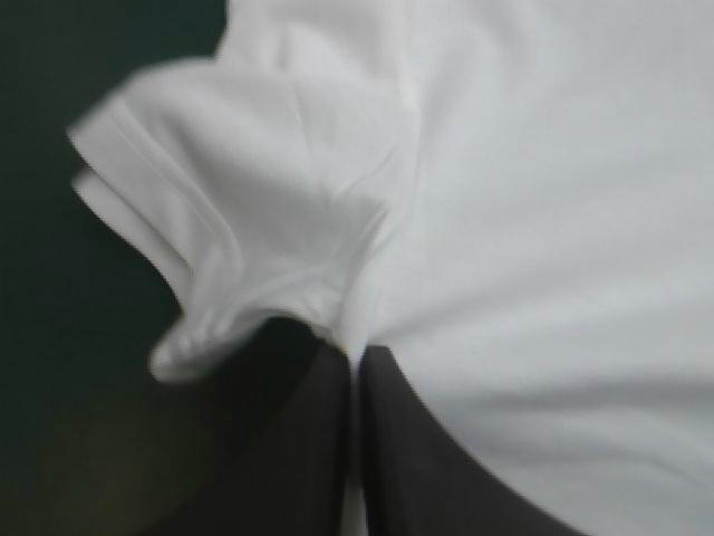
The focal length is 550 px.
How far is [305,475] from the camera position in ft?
0.23

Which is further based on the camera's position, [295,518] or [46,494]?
[46,494]

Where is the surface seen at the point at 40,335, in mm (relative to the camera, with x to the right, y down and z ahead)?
(-115, 35, 206)

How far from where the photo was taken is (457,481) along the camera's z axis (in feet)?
0.23

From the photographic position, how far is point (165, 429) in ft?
0.66

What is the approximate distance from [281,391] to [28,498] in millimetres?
97

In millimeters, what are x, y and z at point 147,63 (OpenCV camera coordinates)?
(-80, -69, 216)

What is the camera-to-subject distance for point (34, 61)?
21.5 centimetres

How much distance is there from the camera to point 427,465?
0.07 meters

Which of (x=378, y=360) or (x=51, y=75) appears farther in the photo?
(x=51, y=75)

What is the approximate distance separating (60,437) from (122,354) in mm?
36

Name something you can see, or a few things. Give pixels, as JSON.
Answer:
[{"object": "T-shirt", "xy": [536, 223]}]

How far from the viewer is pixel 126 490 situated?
7.82 inches

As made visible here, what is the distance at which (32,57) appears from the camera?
0.21 meters

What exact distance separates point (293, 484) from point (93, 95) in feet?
0.63

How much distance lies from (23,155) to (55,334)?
0.07 metres

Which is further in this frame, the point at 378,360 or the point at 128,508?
the point at 128,508

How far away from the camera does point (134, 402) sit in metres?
0.20
